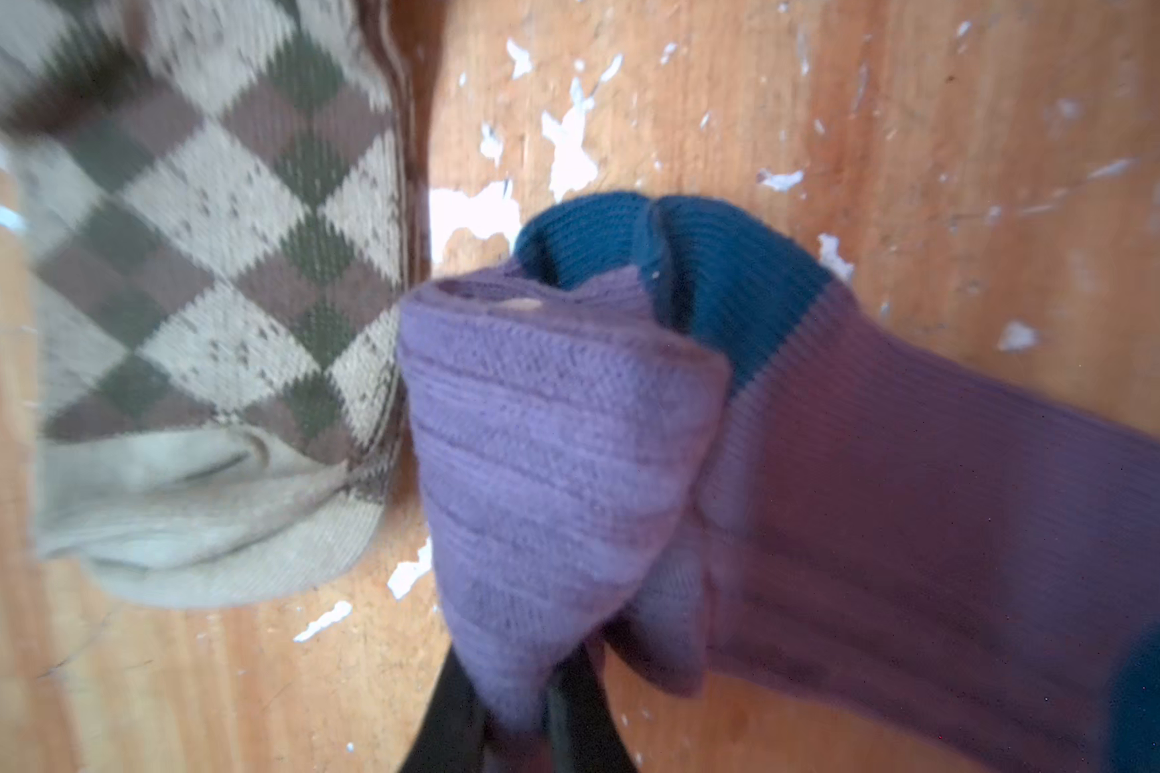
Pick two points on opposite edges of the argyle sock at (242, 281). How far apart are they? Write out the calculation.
Physical size ≈ 8.0 cm
Opposite edges: (36, 290), (411, 274)
Size in pixels = √((411 - 36)² + (290 - 274)²) = 375 px
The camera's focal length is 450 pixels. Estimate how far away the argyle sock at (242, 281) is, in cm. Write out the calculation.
Depth = focal length · physical size / size in pixels = 450 · 8.0 / 375 = 9.6 cm
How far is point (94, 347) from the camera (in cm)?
9.8
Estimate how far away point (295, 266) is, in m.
0.095
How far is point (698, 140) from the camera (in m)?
0.095
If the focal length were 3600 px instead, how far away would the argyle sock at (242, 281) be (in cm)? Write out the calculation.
Depth = focal length · physical size / size in pixels = 3600 · 8.0 / 375 = 76.8 cm
